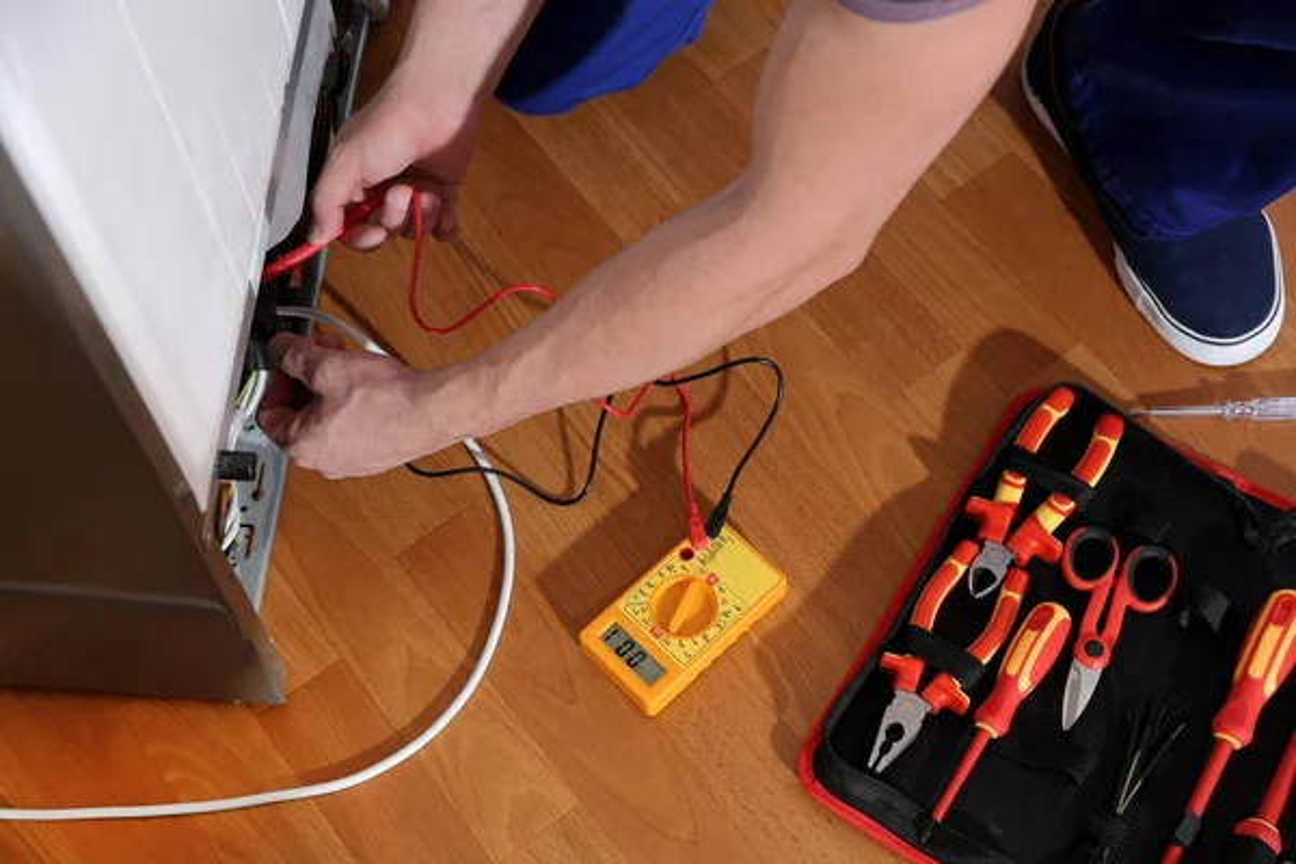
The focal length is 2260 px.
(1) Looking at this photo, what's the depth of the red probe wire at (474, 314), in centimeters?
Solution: 159.5 cm, roughly.
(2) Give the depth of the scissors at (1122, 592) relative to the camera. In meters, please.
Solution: It's roughly 1.525 m from the lens.
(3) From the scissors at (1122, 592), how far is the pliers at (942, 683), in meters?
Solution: 0.144 m
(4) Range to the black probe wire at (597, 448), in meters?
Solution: 1.587 m from the camera.
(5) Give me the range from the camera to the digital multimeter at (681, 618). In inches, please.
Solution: That's 59.8 in.
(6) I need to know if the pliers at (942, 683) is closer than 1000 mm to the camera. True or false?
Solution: False
